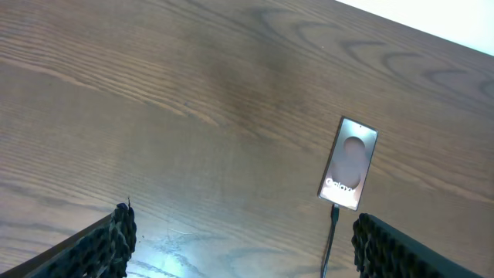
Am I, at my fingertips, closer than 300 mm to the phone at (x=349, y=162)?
No.
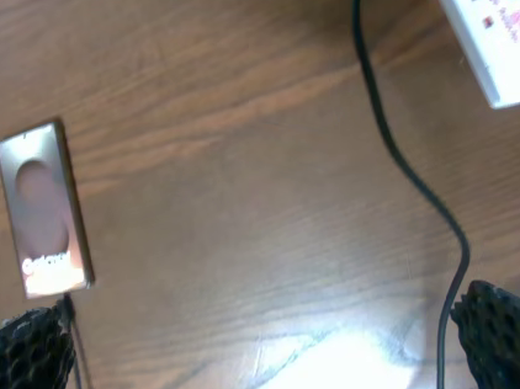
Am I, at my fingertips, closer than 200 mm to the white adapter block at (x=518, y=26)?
No.
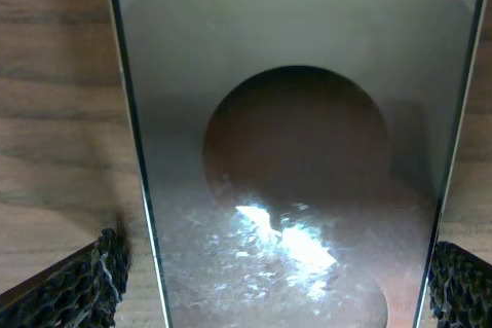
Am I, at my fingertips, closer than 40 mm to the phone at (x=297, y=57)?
No.
